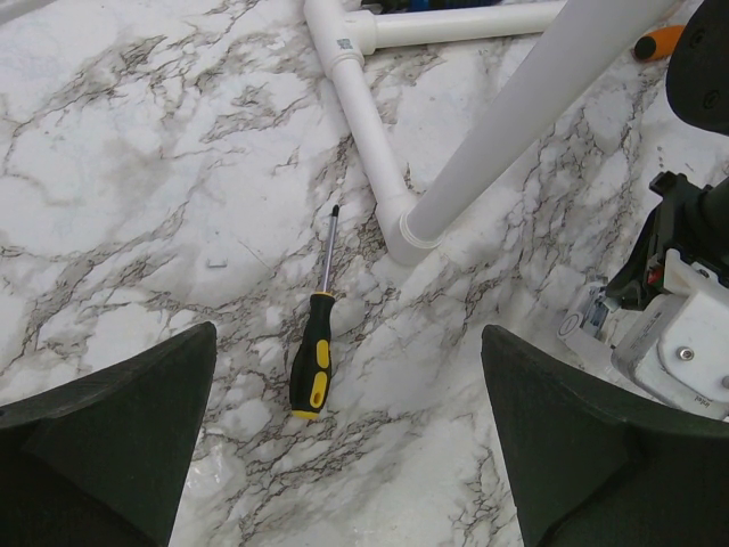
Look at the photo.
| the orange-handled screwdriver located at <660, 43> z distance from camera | 44.4 cm. |
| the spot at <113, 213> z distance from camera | 31.4 cm. |
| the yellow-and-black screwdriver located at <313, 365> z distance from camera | 28.8 cm. |
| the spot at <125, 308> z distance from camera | 29.8 cm. |
